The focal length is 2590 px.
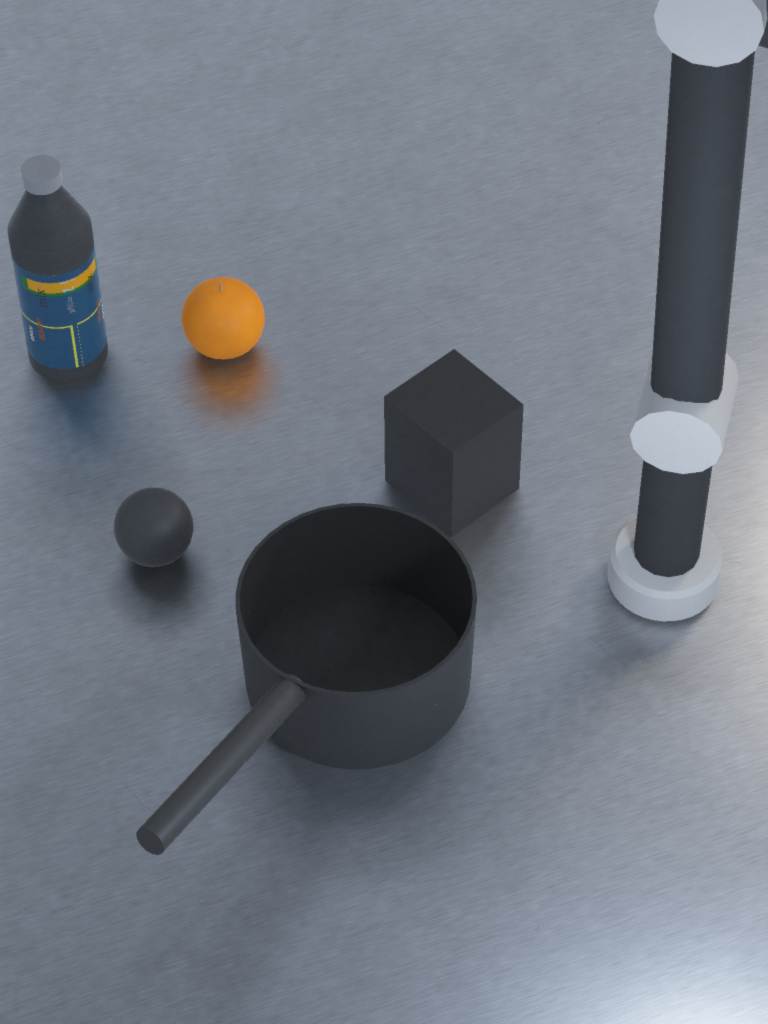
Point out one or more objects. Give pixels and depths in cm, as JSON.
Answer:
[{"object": "ball", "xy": [153, 527], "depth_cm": 191.3}, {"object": "box", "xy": [452, 442], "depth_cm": 190.1}]

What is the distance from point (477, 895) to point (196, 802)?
8.58 inches

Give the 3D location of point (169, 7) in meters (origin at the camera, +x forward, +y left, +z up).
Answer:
(2.364, 0.196, 0.461)

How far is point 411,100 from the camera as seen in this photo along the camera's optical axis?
89.87 inches

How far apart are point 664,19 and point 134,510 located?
0.62 m

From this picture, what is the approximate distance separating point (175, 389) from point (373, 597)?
26.5 cm

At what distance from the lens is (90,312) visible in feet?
6.67

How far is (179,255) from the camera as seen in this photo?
216.4 centimetres

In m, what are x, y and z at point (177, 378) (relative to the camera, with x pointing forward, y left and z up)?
(2.077, 0.166, 0.107)

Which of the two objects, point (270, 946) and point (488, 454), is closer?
point (270, 946)

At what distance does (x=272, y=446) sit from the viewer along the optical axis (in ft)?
6.67

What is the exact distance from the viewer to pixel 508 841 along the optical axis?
180.2 cm

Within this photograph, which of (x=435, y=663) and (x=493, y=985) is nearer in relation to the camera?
(x=493, y=985)

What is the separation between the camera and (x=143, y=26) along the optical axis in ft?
7.70

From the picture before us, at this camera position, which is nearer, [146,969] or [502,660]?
[146,969]

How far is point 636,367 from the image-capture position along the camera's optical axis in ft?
6.83

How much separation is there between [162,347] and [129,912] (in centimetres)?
52.4

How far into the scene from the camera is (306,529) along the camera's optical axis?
73.89 inches
